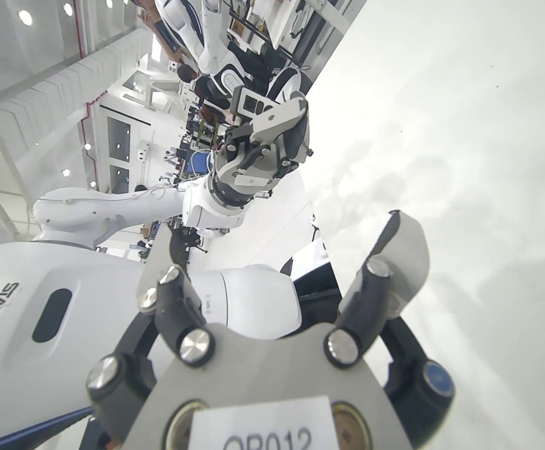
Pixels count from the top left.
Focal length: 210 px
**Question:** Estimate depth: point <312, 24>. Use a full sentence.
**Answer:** Point <312, 24> sits 180.1 centimetres from the camera.

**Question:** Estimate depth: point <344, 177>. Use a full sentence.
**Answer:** Point <344, 177> sits 34.1 centimetres from the camera.

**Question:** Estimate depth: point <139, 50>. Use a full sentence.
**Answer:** Point <139, 50> sits 459.4 centimetres from the camera.

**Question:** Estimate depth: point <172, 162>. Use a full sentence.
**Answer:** Point <172, 162> sits 506.5 centimetres from the camera.

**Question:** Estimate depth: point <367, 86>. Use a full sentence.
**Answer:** Point <367, 86> sits 34.5 centimetres from the camera.

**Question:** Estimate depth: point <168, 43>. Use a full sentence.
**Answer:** Point <168, 43> sits 129.3 centimetres from the camera.

